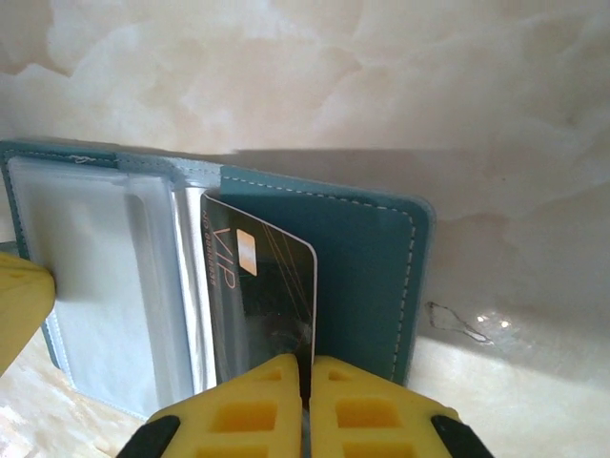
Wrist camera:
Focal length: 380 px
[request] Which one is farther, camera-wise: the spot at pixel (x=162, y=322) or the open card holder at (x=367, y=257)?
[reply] the spot at pixel (x=162, y=322)
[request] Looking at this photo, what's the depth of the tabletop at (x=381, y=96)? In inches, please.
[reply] 3.4 inches
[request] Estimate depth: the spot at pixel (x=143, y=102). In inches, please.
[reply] 4.4 inches
